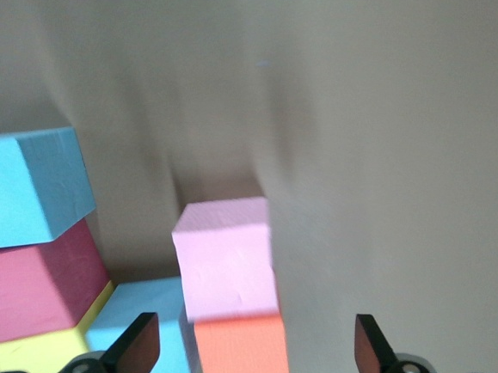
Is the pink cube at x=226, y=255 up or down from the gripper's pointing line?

up

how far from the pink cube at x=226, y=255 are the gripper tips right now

0.048 m

